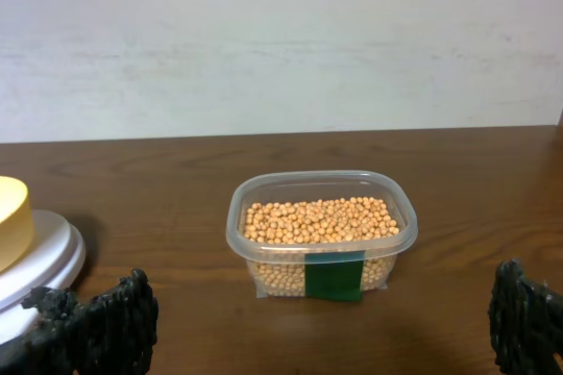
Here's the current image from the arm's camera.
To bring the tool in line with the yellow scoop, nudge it left.
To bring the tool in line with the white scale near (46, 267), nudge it left.
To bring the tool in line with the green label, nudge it right.
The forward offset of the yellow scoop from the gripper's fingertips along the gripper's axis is 15.5 cm.
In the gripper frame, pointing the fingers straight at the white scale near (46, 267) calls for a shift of 22.8 cm to the left and 10.9 cm down.
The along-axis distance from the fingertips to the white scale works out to 15.5 cm.
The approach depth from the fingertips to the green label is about 15.0 cm.
